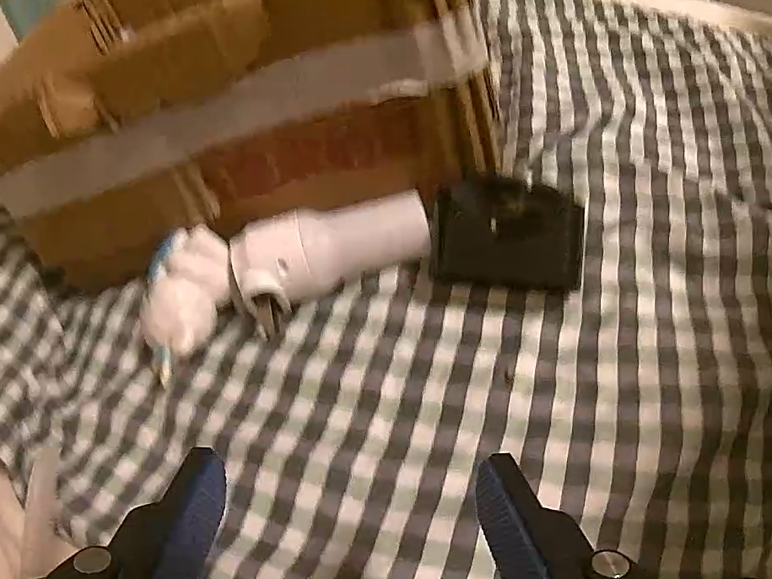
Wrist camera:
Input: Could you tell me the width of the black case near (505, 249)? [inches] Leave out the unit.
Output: 2.0
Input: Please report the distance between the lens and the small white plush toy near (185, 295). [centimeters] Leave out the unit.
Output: 24.2
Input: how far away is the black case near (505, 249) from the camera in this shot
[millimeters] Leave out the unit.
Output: 228
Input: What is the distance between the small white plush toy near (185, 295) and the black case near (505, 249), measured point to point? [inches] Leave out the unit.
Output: 6.0
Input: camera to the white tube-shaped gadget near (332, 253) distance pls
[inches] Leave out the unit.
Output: 9.7
